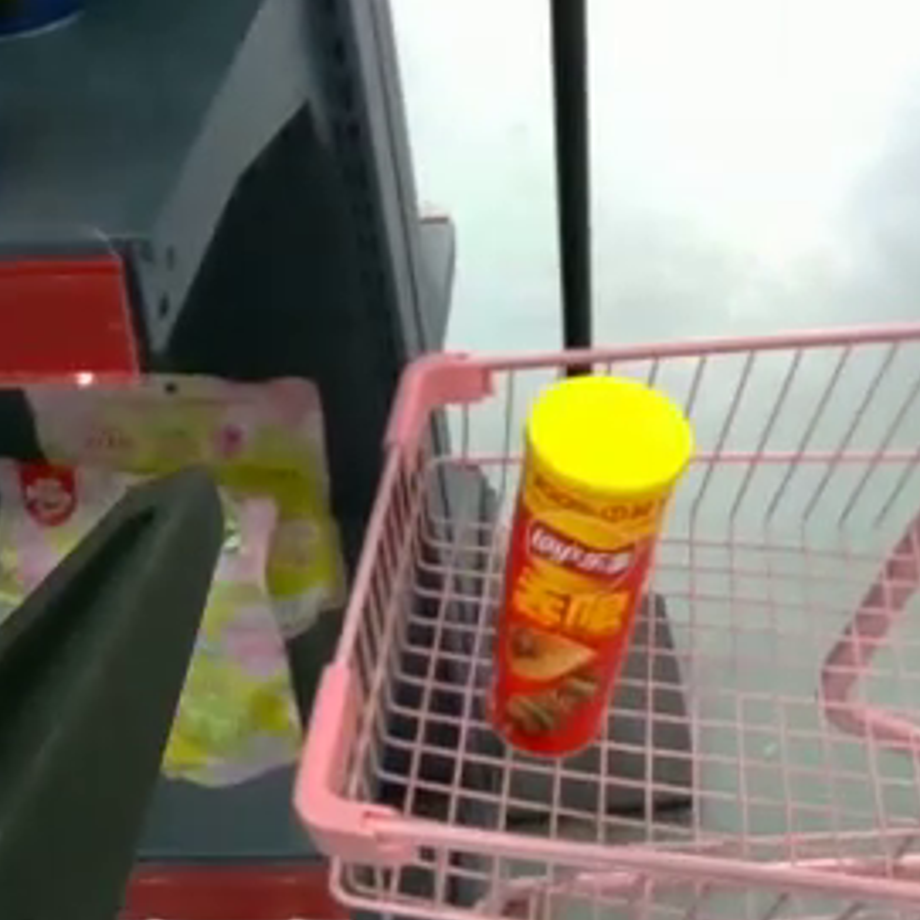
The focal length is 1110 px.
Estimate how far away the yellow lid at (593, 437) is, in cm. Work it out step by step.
Real size ~ 6.9 cm
Edges: (527, 437), (690, 437)
Size in the image = 690 - 527 = 163 px
Depth = focal length * real size / size in the image = 1110 * 6.9 / 163 = 47.0 cm
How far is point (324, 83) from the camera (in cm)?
59.0
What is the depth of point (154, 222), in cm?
36.1
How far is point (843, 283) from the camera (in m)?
1.960
